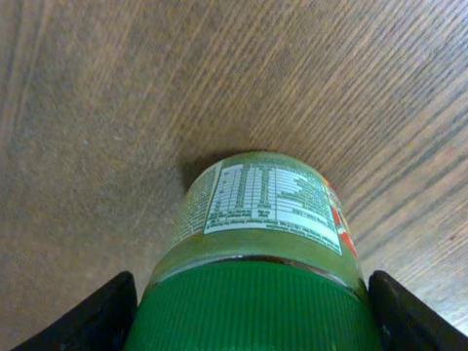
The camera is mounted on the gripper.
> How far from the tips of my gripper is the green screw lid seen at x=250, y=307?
31 millimeters
